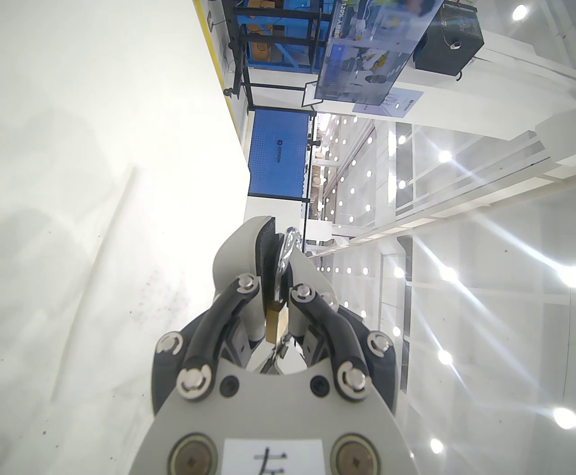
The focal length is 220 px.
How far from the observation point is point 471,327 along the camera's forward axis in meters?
5.00

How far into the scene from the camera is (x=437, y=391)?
5124mm

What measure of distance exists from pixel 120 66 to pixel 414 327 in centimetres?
749.4

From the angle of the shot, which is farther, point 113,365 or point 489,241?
point 489,241

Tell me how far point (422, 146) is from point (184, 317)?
7.05 m

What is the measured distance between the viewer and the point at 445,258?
5.75 meters

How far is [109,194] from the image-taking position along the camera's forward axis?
166 mm

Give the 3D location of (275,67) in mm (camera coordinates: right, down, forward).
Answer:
(-58, -2123, 2607)

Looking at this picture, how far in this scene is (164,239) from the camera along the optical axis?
0.837 ft

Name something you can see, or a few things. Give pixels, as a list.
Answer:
- silver shackle (288, 249)

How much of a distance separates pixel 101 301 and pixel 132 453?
0.23 meters

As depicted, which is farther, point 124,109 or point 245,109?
point 245,109

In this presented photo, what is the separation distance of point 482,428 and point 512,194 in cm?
548.4

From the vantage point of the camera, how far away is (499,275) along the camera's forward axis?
479.0 centimetres

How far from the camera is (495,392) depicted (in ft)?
14.13

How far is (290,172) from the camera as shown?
333.7 centimetres

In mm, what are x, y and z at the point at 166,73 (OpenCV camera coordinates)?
(-115, -167, 209)

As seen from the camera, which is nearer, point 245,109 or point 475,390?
point 245,109
